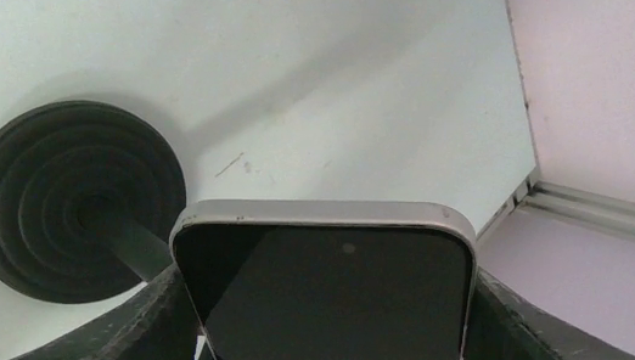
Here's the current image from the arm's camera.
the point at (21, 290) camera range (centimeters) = 27.6
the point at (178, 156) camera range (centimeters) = 32.7
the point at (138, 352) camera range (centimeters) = 9.4
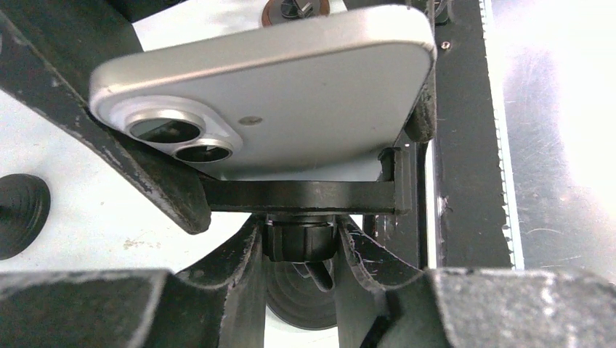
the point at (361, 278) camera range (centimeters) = 6.9
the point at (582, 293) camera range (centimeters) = 3.2
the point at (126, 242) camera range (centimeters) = 36.2
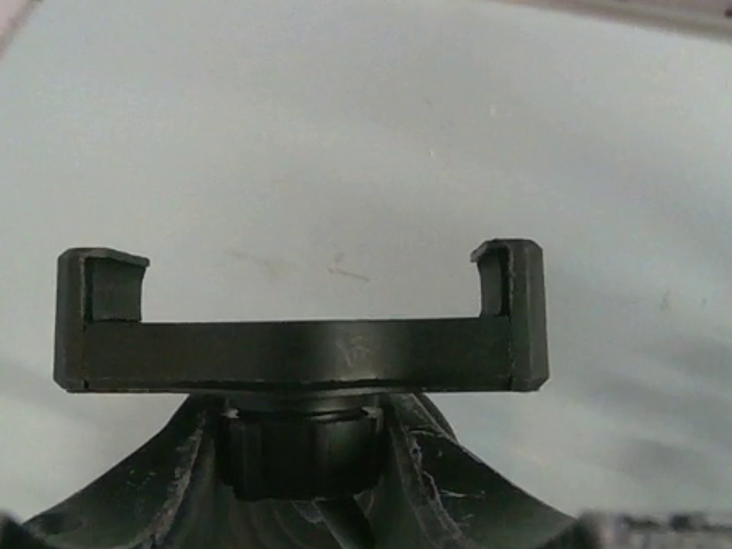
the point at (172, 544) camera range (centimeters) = 6.4
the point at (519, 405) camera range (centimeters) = 38.5
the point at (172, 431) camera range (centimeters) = 10.5
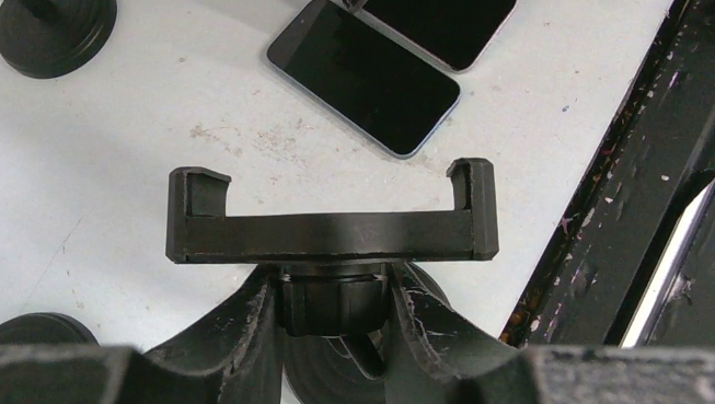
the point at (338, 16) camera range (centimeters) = 37.4
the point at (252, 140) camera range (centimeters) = 36.1
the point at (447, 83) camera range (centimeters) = 34.6
